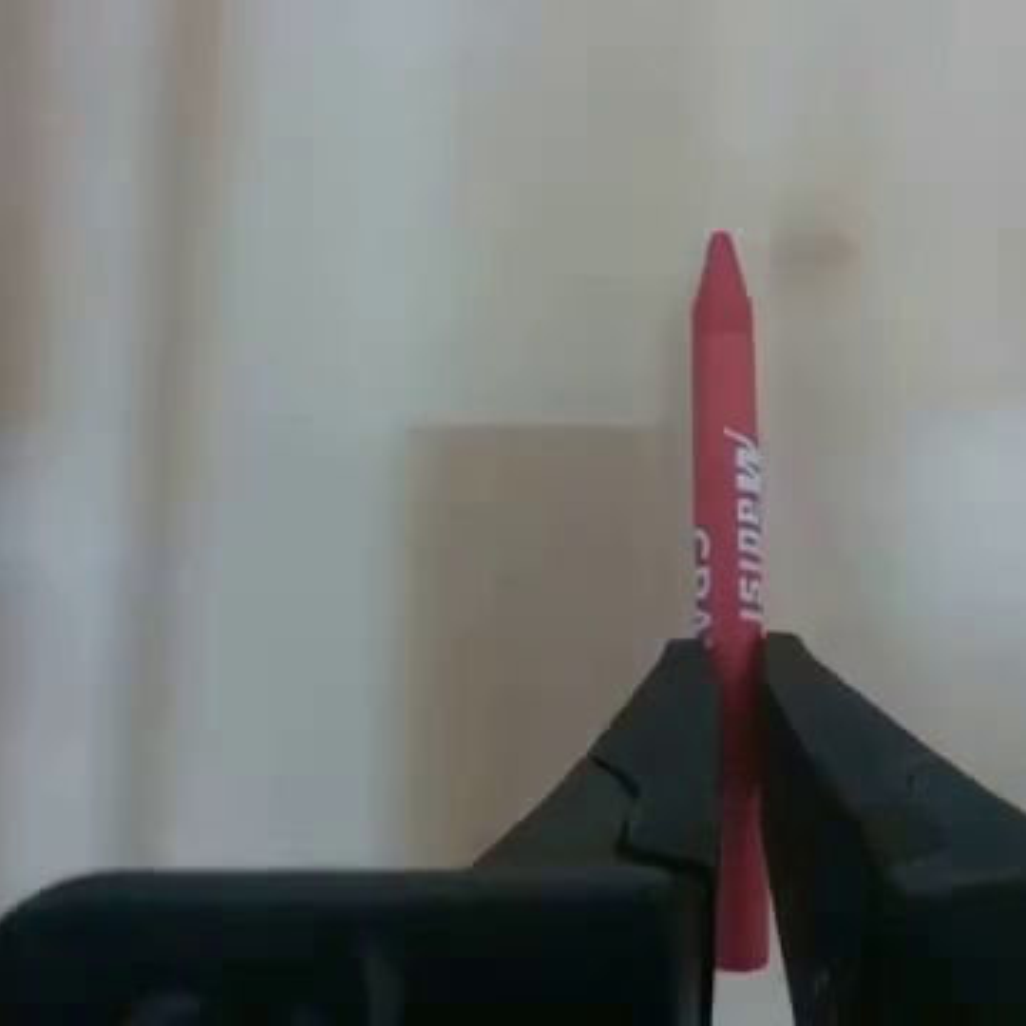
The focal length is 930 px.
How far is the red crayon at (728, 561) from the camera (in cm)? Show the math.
True span ≈ 8.3 cm
Opposite edges: (719, 232), (740, 969)
Apparent span = sqrt((740 - 719)^2 + (969 - 232)^2) = 737 px
Distance from the camera = focal length * true span / apparent span = 930 * 8.3 / 737 = 10.5 cm
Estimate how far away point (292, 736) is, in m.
0.130
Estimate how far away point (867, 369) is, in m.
0.123
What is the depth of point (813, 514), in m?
0.123
